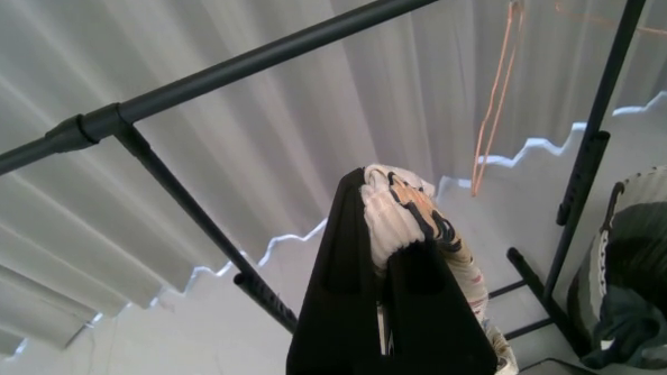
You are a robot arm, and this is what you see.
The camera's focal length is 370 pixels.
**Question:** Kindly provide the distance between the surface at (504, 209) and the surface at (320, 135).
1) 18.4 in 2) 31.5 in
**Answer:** 2)

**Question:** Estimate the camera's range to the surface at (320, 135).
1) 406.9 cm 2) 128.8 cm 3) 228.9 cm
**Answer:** 2)

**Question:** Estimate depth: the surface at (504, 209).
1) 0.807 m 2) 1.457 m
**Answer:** 2)

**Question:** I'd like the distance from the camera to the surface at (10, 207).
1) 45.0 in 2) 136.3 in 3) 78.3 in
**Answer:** 1)

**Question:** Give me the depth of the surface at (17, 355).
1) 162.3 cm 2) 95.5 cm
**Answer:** 1)

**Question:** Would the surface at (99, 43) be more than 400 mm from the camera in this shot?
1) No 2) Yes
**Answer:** 2)

